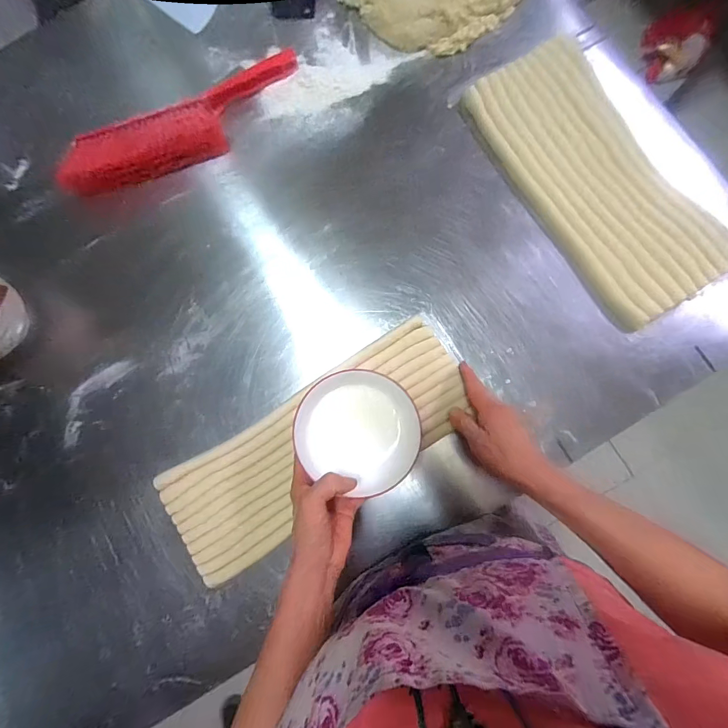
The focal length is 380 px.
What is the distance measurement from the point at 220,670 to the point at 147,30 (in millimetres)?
990

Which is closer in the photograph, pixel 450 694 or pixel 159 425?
pixel 450 694

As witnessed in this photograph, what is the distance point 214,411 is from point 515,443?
40.5cm

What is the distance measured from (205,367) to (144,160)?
13.02 inches

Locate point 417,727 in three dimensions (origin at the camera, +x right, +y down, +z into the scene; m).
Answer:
(0.028, 0.189, 0.197)

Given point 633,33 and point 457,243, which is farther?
point 633,33

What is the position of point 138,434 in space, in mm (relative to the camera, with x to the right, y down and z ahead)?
(-328, 103, 551)

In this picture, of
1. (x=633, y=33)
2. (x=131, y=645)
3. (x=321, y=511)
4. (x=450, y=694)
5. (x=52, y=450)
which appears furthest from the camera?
(x=633, y=33)

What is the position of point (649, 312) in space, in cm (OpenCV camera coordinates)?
(38.6, -6.9, 51.1)

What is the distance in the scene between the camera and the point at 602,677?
0.18m

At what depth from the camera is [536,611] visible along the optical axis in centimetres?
21.9

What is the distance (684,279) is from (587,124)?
0.858ft

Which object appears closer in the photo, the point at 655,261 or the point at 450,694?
the point at 450,694

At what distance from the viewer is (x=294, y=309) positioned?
0.56m

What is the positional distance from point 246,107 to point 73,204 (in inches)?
12.20

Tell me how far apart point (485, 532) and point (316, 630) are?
0.20 m

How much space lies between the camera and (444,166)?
58.1cm

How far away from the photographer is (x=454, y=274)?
558 mm

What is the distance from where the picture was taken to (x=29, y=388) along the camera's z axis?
22.95 inches

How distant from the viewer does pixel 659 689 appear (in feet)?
0.55

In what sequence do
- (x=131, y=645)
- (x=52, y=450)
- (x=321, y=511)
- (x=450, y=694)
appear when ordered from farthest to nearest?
1. (x=52, y=450)
2. (x=131, y=645)
3. (x=321, y=511)
4. (x=450, y=694)

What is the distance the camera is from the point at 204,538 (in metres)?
0.50

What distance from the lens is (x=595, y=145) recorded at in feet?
1.80
